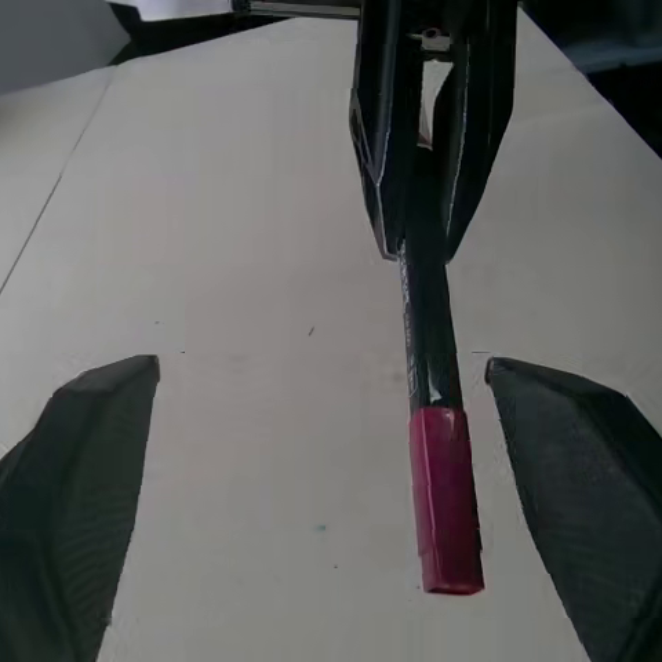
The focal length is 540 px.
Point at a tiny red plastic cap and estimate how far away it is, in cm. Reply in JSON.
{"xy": [444, 501], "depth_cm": 9.6}
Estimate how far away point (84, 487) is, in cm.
6.8
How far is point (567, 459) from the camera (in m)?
0.076
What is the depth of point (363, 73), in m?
0.130
